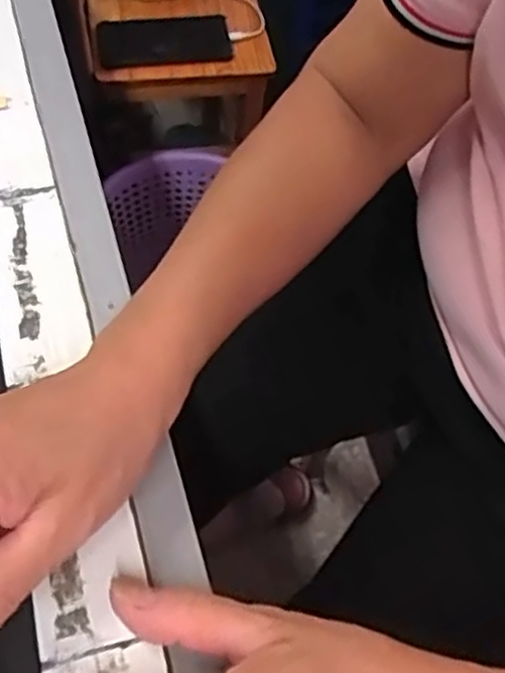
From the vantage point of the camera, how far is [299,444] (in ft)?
1.779

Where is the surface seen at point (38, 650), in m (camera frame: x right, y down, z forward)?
(-0.083, 0.120, 0.299)

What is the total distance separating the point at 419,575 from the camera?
1.684 ft

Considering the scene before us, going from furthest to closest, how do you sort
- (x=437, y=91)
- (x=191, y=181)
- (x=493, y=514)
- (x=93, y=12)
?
1. (x=191, y=181)
2. (x=93, y=12)
3. (x=493, y=514)
4. (x=437, y=91)

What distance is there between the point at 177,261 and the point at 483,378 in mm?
180

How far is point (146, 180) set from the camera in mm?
994

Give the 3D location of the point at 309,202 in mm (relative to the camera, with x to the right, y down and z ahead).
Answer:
(29, -68, 371)

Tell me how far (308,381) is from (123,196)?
1.772 ft

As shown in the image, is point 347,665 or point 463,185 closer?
point 347,665

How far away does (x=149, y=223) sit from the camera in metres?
1.022

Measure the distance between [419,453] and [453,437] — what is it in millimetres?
25

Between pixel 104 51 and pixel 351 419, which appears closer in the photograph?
pixel 351 419

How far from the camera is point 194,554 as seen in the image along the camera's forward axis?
0.325 metres

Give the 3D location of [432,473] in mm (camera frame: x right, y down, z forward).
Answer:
(121, 90, 530)

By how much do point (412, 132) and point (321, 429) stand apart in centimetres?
23.2

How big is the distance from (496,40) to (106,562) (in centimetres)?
26.9

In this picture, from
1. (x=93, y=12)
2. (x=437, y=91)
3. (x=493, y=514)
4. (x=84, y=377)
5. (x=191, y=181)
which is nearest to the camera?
(x=84, y=377)

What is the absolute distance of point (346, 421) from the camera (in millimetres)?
544

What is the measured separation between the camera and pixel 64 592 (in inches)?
12.07

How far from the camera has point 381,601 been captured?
1.676ft

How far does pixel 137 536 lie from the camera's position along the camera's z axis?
319mm

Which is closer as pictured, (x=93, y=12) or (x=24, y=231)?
(x=24, y=231)

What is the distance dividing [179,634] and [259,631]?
0.030m
